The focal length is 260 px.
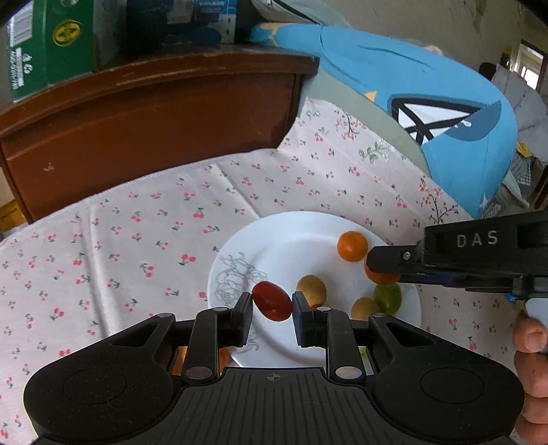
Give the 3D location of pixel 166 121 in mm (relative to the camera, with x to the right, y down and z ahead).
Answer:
(-141, -150, 289)

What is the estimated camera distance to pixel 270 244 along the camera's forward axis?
0.885 ft

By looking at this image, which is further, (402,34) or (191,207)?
(402,34)

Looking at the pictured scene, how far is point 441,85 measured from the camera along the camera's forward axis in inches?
7.77

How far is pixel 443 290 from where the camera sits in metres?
0.252

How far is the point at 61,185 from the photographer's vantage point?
247 mm

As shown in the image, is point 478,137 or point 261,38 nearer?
point 478,137

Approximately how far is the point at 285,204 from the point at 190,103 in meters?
0.185

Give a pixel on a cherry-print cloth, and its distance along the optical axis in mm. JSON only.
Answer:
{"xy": [137, 246], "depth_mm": 249}

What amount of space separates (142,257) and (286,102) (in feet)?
1.028

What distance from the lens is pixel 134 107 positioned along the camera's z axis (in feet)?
0.814

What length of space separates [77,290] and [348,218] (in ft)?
1.092

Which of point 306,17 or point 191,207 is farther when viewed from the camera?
point 306,17

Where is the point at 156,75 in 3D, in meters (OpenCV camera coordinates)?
(-0.135, -0.184, 0.226)

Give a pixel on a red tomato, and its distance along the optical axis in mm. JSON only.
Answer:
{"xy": [272, 301], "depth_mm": 145}

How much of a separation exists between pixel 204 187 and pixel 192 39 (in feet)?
1.116

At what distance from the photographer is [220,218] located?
0.296m

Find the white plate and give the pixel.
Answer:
(291, 345)

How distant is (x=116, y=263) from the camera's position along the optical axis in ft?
0.755

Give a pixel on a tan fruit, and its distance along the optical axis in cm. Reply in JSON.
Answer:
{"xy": [311, 287], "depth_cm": 21.6}

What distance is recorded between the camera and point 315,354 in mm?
194
